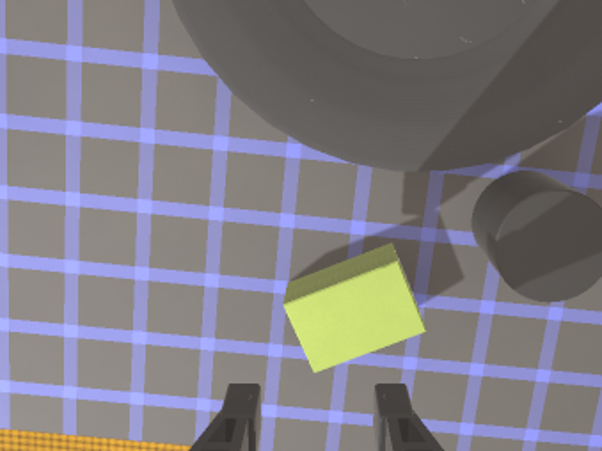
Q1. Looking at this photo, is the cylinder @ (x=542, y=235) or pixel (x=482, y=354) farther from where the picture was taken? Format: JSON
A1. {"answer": "pixel (x=482, y=354)"}

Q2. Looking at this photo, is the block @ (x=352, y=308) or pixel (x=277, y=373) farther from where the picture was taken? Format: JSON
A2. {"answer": "pixel (x=277, y=373)"}

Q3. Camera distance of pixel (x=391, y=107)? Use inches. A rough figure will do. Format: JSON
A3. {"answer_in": 8}

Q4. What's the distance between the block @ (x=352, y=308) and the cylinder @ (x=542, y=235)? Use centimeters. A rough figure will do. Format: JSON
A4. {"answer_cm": 7}

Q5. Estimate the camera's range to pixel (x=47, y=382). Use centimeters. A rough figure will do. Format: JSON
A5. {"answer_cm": 25}

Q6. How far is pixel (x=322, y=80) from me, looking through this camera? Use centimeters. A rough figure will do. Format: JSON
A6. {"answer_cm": 19}

